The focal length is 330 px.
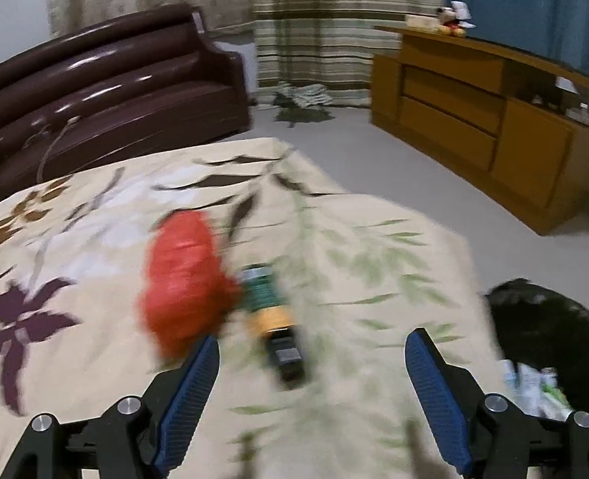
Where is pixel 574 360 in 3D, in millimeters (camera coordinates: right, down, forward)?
(335, 141, 267)

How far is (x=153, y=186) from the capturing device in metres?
0.357

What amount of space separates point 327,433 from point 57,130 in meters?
2.219

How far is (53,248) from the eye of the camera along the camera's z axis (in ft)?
0.825

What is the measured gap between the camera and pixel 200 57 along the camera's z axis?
2024mm

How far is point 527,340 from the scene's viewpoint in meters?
0.313

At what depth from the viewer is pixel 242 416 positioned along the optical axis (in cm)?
14.4

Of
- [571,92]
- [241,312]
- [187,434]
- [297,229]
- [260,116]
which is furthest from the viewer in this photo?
[260,116]

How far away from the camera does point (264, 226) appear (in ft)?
0.845

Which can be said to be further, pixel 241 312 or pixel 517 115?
pixel 517 115

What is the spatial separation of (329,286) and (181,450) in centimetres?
14.5

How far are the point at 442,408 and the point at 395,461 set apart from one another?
2.66 inches

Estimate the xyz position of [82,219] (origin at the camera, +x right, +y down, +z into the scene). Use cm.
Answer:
(-22.8, -2.4, 30.1)

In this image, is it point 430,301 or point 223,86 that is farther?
point 223,86

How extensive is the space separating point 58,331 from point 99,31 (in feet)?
7.752

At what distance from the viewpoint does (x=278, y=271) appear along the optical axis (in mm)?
218

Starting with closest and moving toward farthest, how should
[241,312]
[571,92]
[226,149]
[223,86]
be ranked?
[241,312] → [226,149] → [571,92] → [223,86]

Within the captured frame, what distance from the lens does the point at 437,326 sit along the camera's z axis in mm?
170

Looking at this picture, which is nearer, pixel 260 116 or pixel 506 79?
pixel 506 79

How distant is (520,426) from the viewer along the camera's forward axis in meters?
0.056

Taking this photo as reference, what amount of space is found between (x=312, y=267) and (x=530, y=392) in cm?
29.9

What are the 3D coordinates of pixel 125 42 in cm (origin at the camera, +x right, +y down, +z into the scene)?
(-118.3, -137.3, 176.3)

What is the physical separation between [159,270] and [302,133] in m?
1.948
